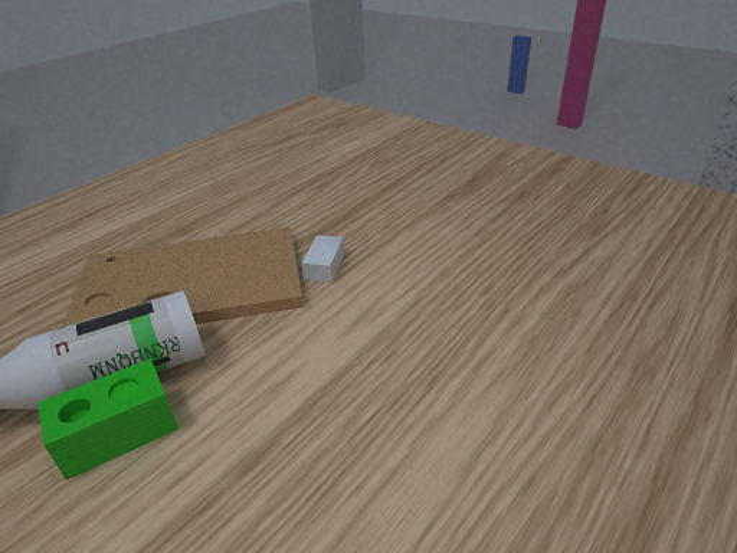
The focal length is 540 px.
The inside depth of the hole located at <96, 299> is 0.4cm.
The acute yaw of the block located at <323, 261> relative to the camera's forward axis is 14 degrees.
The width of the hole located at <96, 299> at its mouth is 2.0cm.
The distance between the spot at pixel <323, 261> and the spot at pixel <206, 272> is 10.8cm.
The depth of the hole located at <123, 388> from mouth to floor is 0.4cm.
